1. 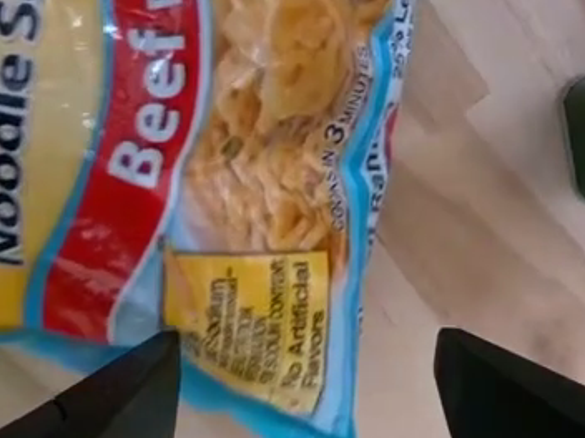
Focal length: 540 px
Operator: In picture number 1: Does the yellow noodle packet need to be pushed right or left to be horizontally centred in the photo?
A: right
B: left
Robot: A
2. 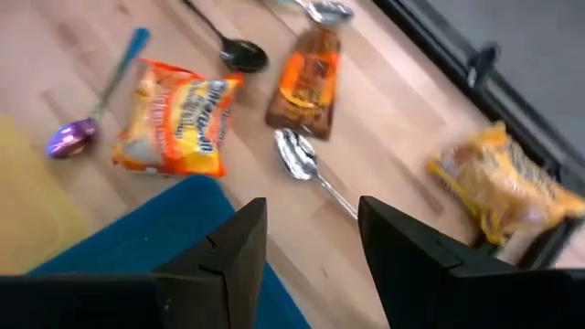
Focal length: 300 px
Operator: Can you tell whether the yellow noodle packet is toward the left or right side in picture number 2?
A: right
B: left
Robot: A
